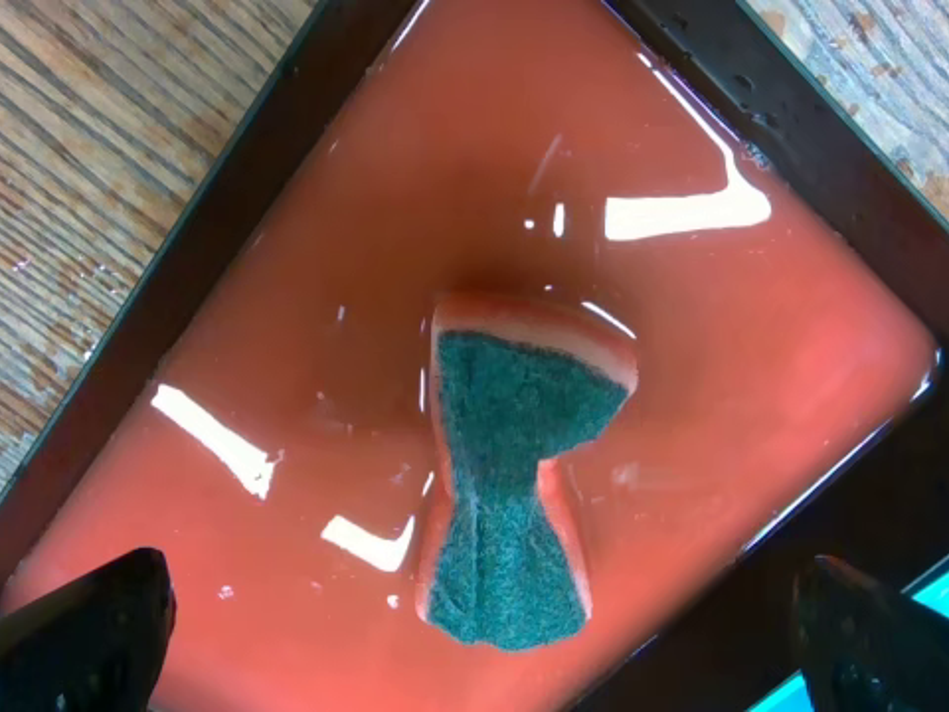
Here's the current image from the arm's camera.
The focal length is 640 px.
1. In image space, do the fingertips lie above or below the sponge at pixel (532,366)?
below
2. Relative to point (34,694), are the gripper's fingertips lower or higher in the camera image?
higher
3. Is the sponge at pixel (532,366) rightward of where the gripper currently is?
yep
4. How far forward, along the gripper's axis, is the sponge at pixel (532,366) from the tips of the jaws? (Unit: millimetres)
62 mm
